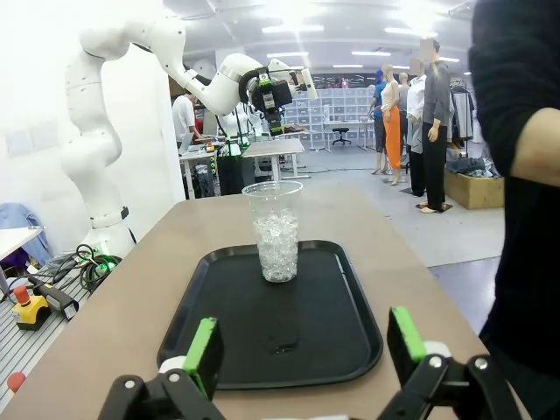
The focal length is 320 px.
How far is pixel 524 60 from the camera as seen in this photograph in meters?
0.238

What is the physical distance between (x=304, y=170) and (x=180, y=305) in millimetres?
5026

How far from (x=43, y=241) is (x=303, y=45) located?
17.118 ft

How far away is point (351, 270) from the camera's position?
457 mm

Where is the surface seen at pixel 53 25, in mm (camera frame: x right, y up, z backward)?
(-1518, 1345, -1517)

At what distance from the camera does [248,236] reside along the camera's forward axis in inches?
26.09

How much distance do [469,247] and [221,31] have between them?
4.789 meters

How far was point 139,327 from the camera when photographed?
39.8 centimetres

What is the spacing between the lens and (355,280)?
0.434 meters

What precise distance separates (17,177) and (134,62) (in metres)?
1.333

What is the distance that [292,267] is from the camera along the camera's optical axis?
1.557ft

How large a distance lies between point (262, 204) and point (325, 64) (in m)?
5.810

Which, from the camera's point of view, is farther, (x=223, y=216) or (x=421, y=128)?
(x=421, y=128)

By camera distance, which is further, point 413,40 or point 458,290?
point 413,40

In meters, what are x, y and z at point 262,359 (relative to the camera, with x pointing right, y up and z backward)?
(-0.012, -0.152, -0.327)

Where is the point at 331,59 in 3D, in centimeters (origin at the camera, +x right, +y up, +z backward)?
(107.4, 297.8, -535.8)

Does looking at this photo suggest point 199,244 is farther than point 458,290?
No

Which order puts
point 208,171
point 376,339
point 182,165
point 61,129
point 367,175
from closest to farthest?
point 376,339 → point 61,129 → point 182,165 → point 208,171 → point 367,175

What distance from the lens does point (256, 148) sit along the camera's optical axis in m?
3.412

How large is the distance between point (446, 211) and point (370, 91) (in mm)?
3384

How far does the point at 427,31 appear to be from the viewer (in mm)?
4530

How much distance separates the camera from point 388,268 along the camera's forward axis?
467 millimetres

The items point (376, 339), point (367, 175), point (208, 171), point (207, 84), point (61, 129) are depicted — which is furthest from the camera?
point (367, 175)
